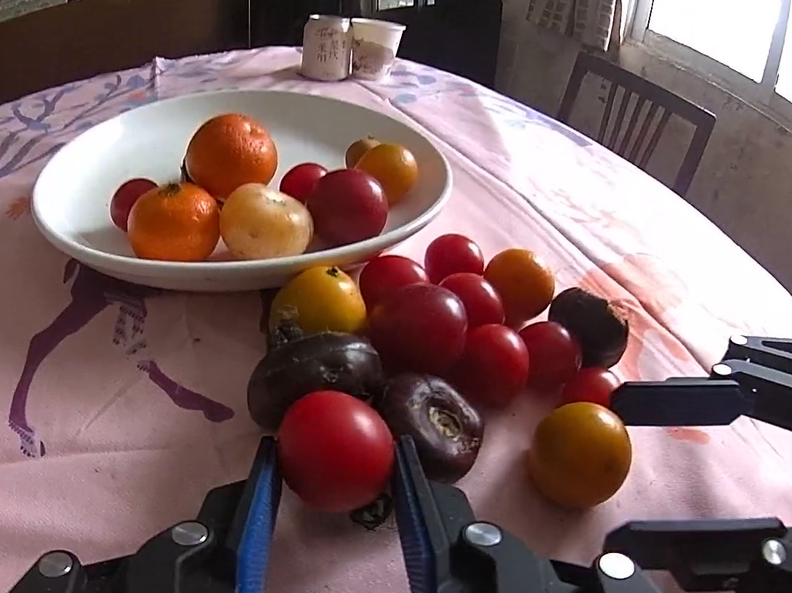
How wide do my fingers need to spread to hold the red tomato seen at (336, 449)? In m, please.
0.030 metres or so.

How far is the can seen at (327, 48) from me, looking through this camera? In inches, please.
Roughly 19.3 inches from the viewpoint.

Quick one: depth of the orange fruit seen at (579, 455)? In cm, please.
Somewhere near 12.3 centimetres.

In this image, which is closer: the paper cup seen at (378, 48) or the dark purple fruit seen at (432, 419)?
That's the dark purple fruit.

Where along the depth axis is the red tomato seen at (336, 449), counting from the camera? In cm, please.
That's 10.7 centimetres.

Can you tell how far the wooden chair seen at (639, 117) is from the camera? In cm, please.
It's 72.1 centimetres away.

